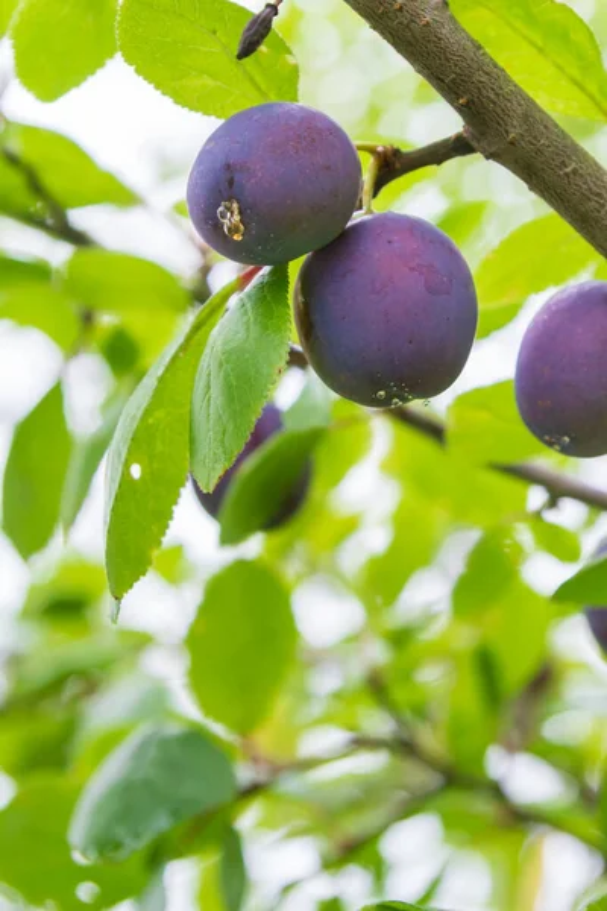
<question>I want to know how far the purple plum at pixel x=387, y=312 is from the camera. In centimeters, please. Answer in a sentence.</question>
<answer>From where the picture was taken, the purple plum at pixel x=387, y=312 is about 36.5 centimeters away.</answer>
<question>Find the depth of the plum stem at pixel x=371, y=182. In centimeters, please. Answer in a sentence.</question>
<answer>The plum stem at pixel x=371, y=182 is at a depth of 38.1 centimeters.</answer>
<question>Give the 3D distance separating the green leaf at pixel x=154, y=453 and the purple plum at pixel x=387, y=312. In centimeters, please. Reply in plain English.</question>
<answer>Straight-line distance, the green leaf at pixel x=154, y=453 to the purple plum at pixel x=387, y=312: 5.8 centimeters.</answer>
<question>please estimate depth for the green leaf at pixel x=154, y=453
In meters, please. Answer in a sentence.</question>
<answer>Along the camera's viewing axis, the green leaf at pixel x=154, y=453 is 0.384 meters out.</answer>
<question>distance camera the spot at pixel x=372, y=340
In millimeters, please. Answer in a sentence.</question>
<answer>The estimated depth of the spot at pixel x=372, y=340 from the camera is 364 millimeters.</answer>
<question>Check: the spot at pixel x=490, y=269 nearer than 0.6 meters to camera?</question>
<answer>yes</answer>
